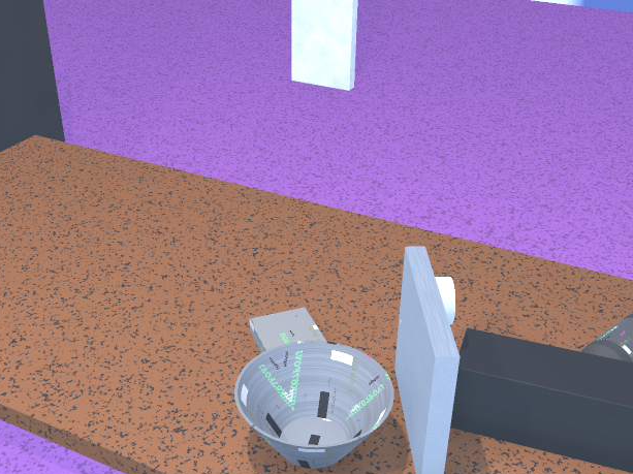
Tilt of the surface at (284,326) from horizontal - 0 deg
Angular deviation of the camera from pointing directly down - 60 deg
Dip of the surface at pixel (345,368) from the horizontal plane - 60 deg
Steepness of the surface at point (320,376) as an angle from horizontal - 59 deg
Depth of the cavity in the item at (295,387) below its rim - 69 mm
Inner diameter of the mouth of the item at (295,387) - 151 mm
